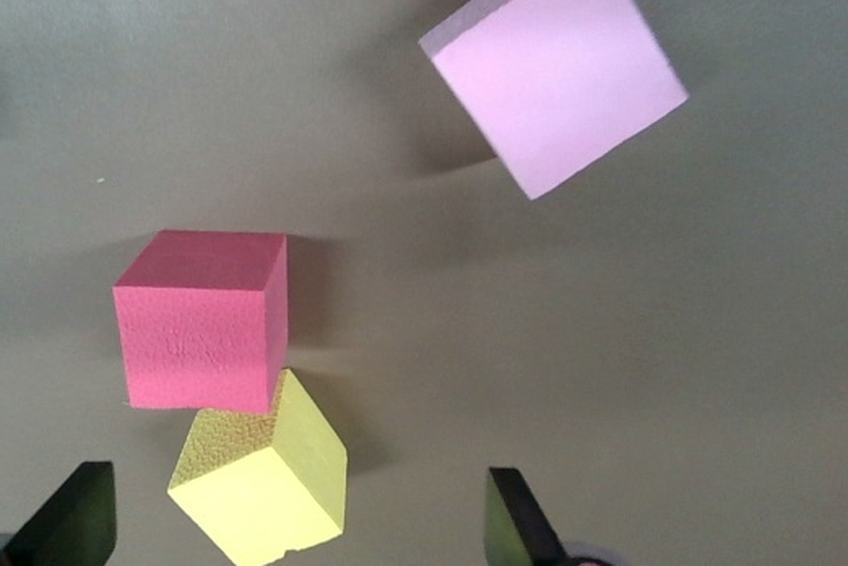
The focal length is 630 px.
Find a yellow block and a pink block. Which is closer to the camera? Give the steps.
Yellow block: pixel (259, 480), depth ≈ 28.3 cm
Pink block: pixel (554, 62), depth ≈ 20.2 cm
Compare the depths: 20.2 < 28.3
Answer: pink block
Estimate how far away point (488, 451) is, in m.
0.345
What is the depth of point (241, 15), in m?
0.256
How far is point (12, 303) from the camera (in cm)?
31.8
